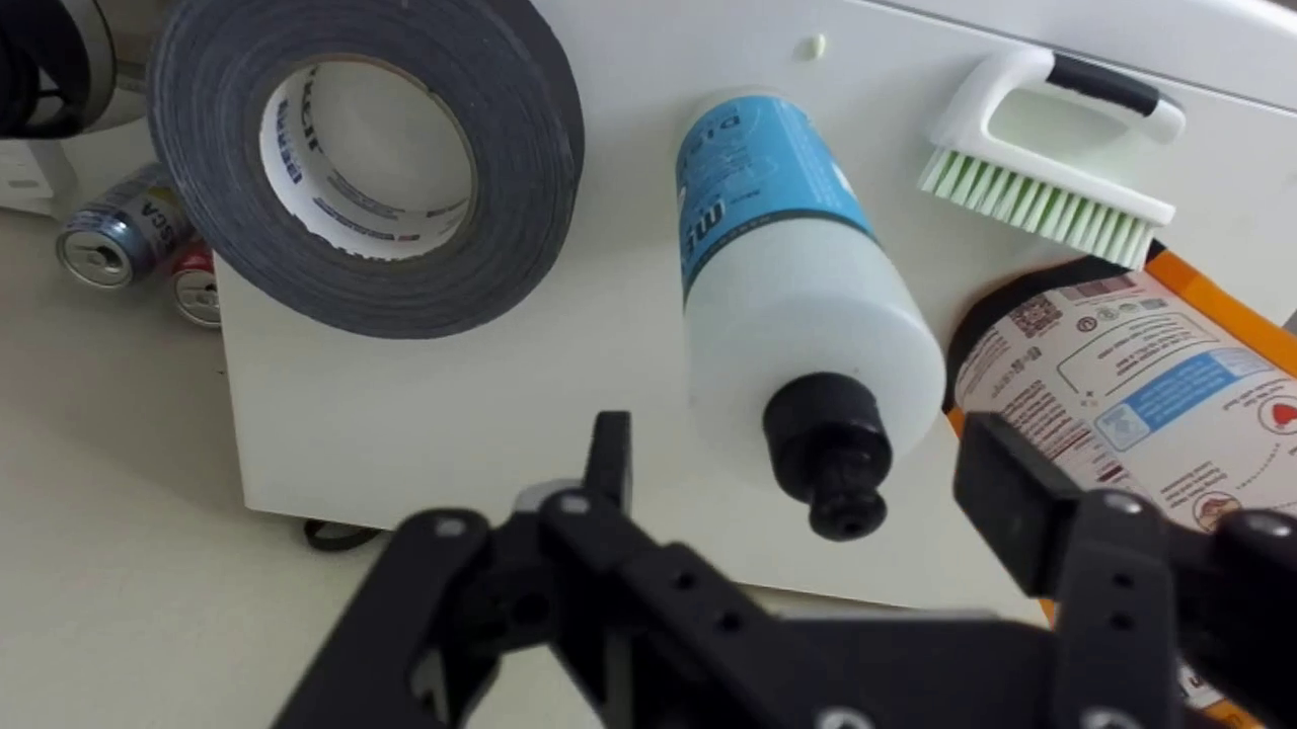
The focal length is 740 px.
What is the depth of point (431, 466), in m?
0.424
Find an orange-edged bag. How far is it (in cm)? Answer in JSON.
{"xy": [1128, 366], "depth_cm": 29.8}
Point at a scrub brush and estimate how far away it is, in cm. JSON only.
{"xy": [1015, 185], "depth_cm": 29.4}
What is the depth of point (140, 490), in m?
0.476
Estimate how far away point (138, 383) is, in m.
0.541
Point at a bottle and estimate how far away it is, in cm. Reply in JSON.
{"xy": [817, 371], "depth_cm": 16.8}
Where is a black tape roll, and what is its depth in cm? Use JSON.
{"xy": [474, 47], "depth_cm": 25.0}
